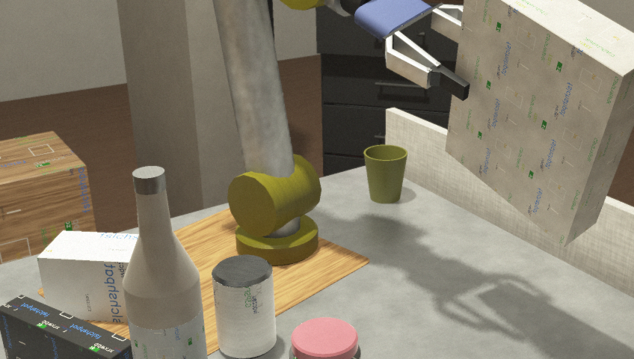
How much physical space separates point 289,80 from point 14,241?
8.307ft

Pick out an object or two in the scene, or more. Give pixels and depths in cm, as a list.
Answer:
- cup [385,172]: 132.0 cm
- box [87,274]: 100.6 cm

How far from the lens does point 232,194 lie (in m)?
1.158

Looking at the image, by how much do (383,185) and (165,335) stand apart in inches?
25.61

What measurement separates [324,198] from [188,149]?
0.950 meters

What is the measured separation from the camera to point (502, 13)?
0.778 meters

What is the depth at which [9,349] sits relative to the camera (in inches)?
36.94

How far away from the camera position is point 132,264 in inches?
29.51

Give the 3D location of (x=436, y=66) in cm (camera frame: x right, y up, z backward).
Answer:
(13.7, 12.9, -88.7)

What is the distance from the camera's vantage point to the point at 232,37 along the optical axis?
42.26 inches

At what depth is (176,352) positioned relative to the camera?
2.518 feet

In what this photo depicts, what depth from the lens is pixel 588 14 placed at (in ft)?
2.457

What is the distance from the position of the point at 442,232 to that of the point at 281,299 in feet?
1.047

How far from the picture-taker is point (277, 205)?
3.653 ft

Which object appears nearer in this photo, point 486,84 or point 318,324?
point 318,324

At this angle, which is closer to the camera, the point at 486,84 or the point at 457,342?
the point at 486,84

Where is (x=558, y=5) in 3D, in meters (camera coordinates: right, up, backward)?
(0.238, 0.171, -0.760)

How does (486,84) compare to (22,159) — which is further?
(22,159)
